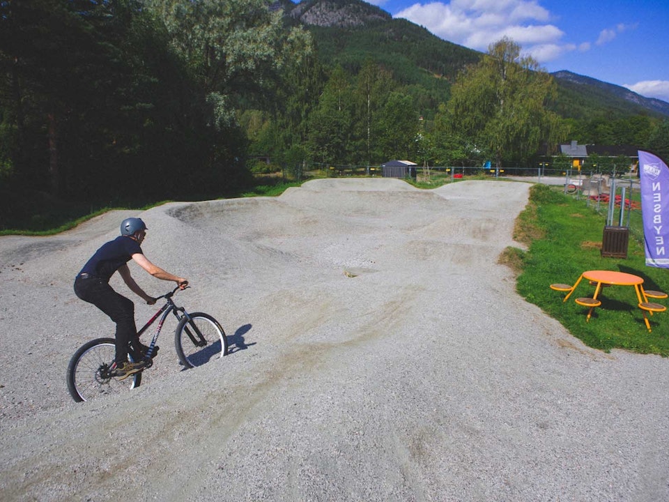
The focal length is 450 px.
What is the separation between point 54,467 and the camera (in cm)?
339

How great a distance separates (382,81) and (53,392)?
6828cm

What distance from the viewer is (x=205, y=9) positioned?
2984 cm

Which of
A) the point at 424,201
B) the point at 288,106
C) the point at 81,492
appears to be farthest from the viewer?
the point at 288,106

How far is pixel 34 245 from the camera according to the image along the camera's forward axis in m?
14.1

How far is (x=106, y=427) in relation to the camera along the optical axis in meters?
3.91

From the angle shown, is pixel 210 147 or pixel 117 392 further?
pixel 210 147

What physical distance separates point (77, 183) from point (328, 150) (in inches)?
1210

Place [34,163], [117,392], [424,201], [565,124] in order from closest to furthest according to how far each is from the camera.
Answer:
[117,392] → [34,163] → [424,201] → [565,124]

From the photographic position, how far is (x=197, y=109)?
28.6 meters

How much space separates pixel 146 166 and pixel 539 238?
22.0 metres

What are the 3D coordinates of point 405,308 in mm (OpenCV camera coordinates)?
(1333, 1076, 8493)

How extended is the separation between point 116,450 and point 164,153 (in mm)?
26625

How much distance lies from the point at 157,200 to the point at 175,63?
27.9ft

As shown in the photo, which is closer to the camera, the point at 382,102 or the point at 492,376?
the point at 492,376

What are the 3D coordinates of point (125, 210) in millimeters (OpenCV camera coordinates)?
(-9310, -1780, 19935)

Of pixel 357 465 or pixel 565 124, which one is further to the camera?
pixel 565 124

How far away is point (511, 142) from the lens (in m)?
47.3

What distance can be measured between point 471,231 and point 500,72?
39024 millimetres

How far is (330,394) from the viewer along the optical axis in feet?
14.5

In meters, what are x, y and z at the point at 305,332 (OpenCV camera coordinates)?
(-0.49, 1.37, 7.54)

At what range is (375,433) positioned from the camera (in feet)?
12.9

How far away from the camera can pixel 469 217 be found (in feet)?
63.8
